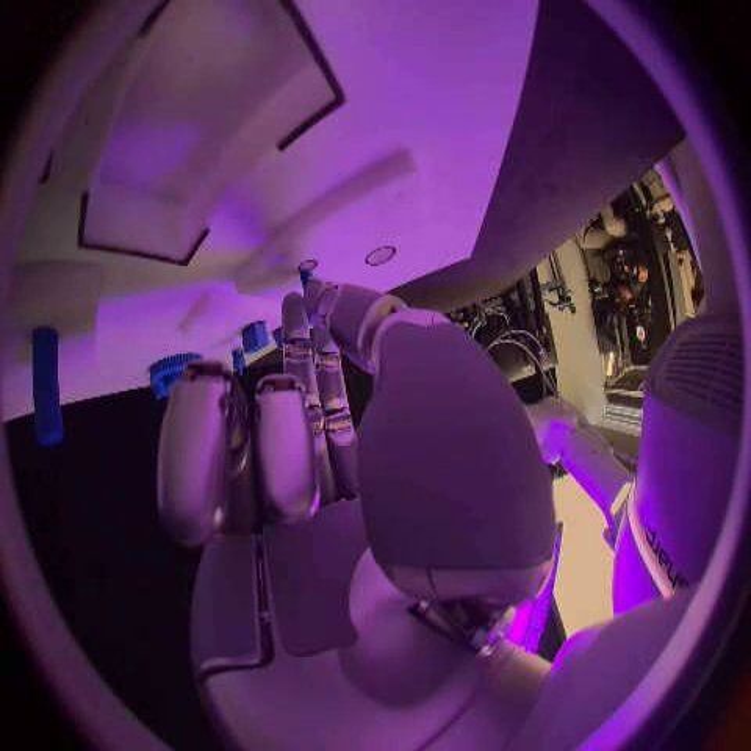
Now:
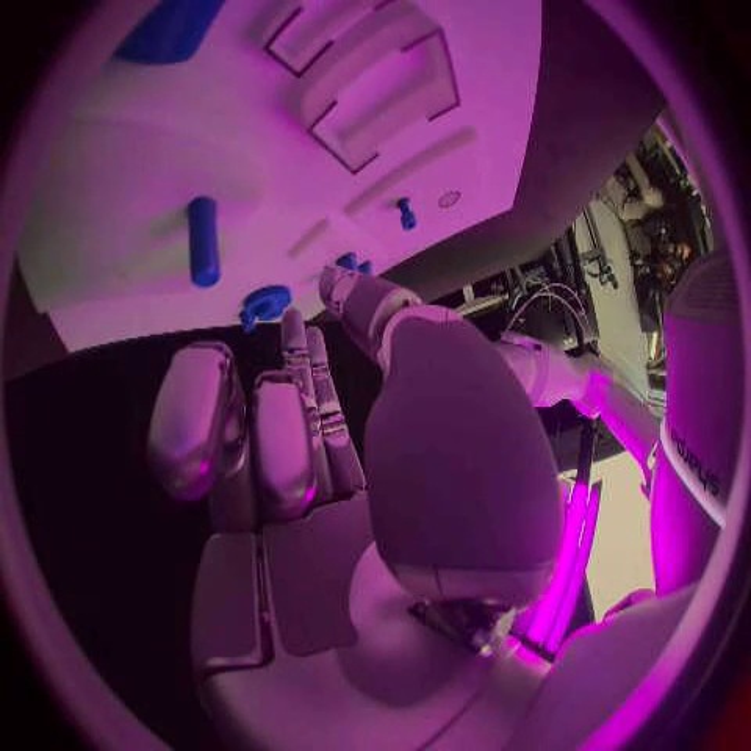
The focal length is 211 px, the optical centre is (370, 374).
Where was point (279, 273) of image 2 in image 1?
[178, 344]
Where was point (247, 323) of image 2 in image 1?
[159, 389]
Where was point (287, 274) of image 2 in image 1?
[188, 344]
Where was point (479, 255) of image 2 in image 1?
[432, 299]
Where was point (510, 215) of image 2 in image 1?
[468, 262]
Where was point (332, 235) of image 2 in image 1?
[223, 307]
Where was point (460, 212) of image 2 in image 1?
[401, 263]
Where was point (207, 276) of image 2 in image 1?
moved
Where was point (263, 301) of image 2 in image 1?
[169, 371]
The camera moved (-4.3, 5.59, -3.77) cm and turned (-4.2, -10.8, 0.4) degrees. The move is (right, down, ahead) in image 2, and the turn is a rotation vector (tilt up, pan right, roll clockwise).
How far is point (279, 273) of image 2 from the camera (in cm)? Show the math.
Same point in image 1: (178, 344)
Lens distortion: too large to triangulate
Depth ≈ 20.4 cm
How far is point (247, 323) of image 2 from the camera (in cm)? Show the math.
Same point in image 1: (159, 389)
Lens distortion: too large to triangulate
Depth ≈ 24.7 cm
